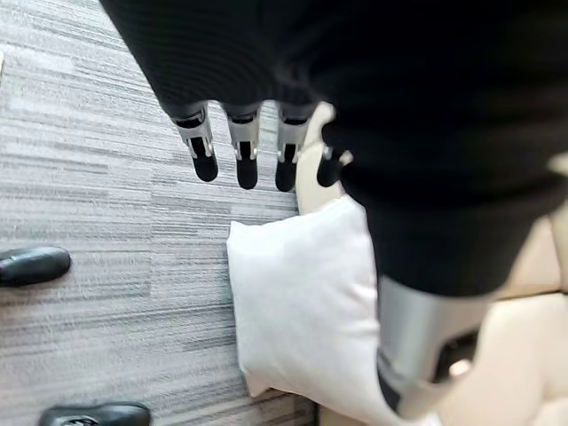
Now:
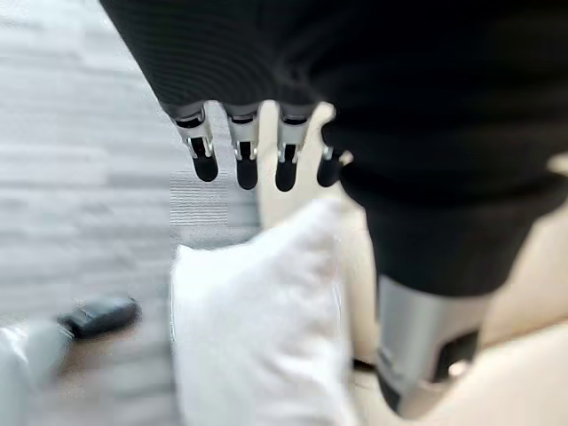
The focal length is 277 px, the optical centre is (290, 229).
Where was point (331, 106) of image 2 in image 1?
on the gripper
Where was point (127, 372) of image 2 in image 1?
[193, 317]
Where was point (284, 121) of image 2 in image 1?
on the gripper
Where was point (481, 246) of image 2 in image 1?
on the gripper
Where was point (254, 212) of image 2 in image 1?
[295, 194]
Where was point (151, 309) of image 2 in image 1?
[213, 266]
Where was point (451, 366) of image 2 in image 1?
on the gripper
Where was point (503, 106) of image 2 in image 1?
on the gripper
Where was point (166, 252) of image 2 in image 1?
[226, 219]
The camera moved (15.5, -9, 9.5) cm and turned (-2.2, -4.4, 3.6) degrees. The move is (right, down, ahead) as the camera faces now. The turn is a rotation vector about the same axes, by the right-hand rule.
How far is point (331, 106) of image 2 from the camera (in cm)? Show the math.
Same point in image 1: it moves with the camera, so can't triangulate
Estimated depth ≈ 6.2 cm
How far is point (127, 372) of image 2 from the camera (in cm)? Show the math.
Same point in image 1: (193, 317)
Lens distortion: small
Without the rotation = (193, 317) rotated by (2.2, 4.4, -3.6) degrees = (222, 309)
Shift in x = 222 − 127 = 95 px
Pixels from centre = 222 − 290 = -68 px
Depth = (focal length × move right − pixels from centre × move ahead) / shift = (277 × 15.5 − (-68) × 9.5) / 95 = (4293.5 − (-646)) / 95 = 4939.5 / 95 = 52.0 cm
